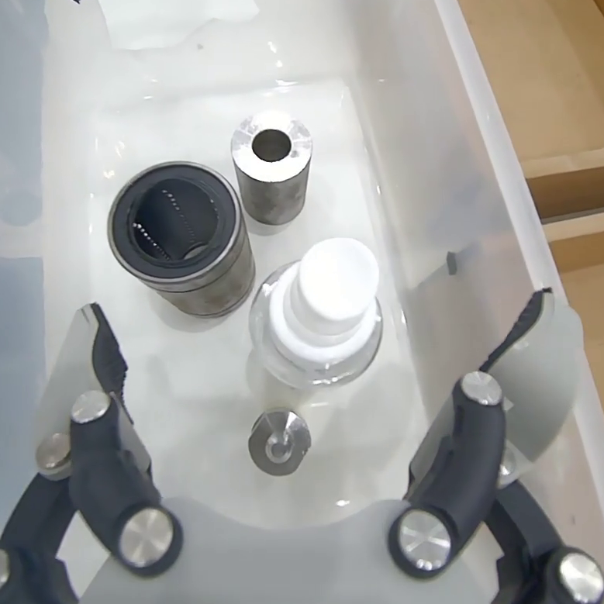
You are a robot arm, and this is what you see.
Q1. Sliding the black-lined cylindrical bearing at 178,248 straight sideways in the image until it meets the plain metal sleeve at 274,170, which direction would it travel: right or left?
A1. right

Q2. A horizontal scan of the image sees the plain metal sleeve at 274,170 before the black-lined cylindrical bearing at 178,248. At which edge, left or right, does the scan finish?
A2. left

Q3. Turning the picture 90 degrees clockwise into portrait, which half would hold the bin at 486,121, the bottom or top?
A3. bottom

